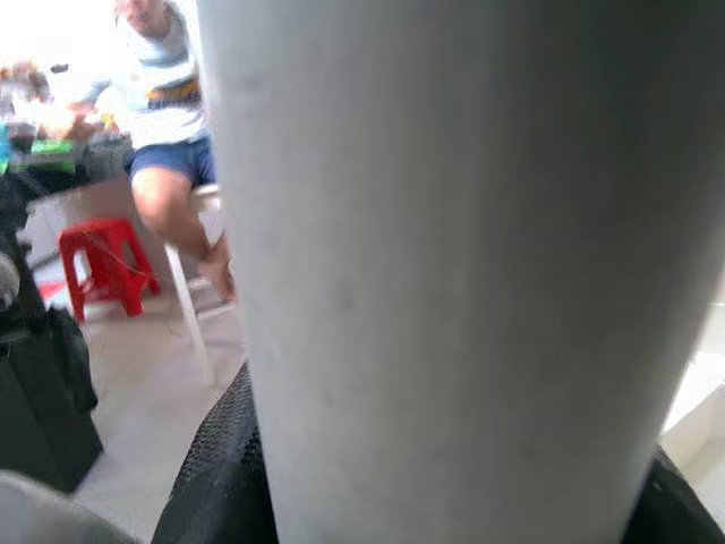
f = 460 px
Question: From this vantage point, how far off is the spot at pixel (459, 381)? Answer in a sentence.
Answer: From the viewpoint of this photo, the spot at pixel (459, 381) is 1.9 in away.

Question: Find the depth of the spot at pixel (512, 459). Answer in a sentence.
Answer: The spot at pixel (512, 459) is at a depth of 2.1 in.

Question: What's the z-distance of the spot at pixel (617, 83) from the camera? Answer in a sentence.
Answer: The camera sees the spot at pixel (617, 83) at a depth of 1.5 in.

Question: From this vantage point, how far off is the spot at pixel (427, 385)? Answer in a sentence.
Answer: From the viewpoint of this photo, the spot at pixel (427, 385) is 1.9 in away.

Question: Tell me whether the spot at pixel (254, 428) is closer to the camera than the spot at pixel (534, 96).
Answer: no

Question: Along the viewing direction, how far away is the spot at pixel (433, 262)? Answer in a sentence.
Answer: The camera sees the spot at pixel (433, 262) at a depth of 1.7 in.

